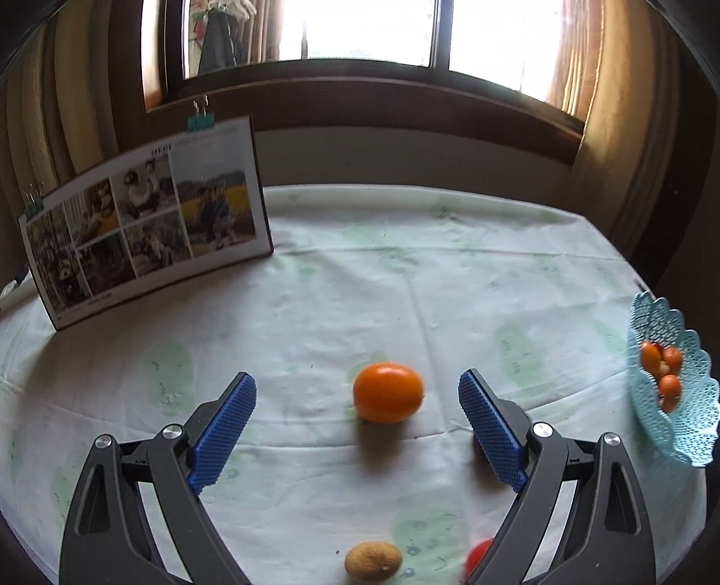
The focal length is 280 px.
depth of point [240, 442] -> 142 mm.
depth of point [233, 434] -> 85 mm.
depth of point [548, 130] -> 533 mm.
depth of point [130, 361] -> 169 mm.
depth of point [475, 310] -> 229 mm.
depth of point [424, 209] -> 342 mm.
